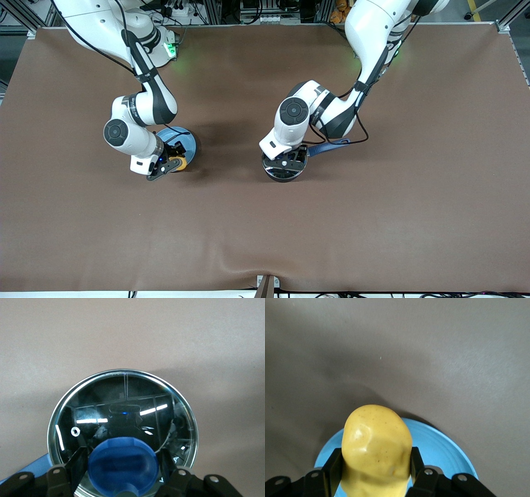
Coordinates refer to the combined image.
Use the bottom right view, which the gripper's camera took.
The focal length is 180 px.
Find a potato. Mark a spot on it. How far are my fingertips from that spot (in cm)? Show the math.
Where the fingertips would meet: at (376, 456), depth ≈ 16.4 cm
Potato: at (376, 451), depth ≈ 12.5 cm
Forward = object depth − fingertip depth = 12.5 − 16.4 = -3.9 cm
Right of the fingertips ≈ 0.2 cm
Down from the fingertips ≈ -1.8 cm
Total distance = √(forward² + right² + down²) = √((-3.9)² + 0.2² + (-1.8)²) = 4.3 cm
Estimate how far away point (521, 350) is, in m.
0.18
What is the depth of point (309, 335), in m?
0.21
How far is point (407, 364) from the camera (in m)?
0.20
